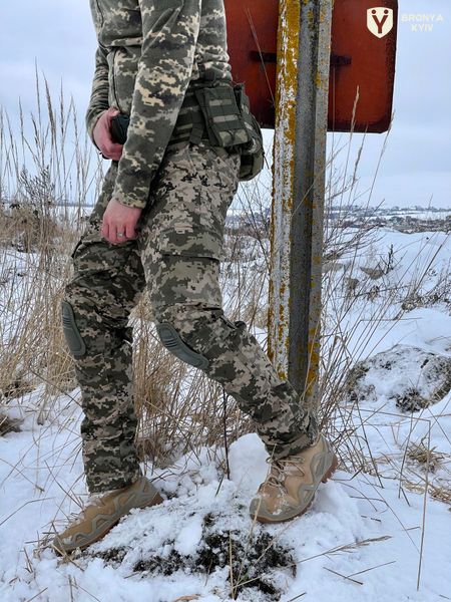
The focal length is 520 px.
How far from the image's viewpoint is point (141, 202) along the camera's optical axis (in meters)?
1.25

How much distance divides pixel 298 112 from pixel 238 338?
799 millimetres

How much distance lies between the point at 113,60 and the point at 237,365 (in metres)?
0.86

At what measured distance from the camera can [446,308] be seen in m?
6.19

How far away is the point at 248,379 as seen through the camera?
130 centimetres

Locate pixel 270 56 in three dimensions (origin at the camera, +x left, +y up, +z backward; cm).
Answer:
(-15, 80, -170)

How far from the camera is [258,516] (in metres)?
1.37

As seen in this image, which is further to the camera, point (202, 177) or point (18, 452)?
point (18, 452)

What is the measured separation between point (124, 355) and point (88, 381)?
0.13 metres

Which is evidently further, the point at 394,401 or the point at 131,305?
the point at 394,401

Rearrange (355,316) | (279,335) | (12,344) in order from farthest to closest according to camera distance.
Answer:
(355,316) > (12,344) > (279,335)

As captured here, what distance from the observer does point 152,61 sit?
3.94ft

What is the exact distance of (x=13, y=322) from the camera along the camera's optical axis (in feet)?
9.45

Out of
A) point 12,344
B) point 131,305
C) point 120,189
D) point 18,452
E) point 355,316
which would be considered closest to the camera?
point 120,189

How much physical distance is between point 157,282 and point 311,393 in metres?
0.75

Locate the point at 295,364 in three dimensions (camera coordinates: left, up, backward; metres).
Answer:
(-0.24, -0.22, -1.77)

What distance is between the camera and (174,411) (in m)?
2.08

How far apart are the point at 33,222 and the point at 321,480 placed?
2.33 m

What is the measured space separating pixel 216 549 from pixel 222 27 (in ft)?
4.46

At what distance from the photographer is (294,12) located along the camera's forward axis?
1586 millimetres

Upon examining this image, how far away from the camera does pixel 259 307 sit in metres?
2.40

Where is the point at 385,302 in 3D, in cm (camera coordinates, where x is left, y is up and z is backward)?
(-69, -1, -222)

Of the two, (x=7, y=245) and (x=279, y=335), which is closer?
(x=279, y=335)
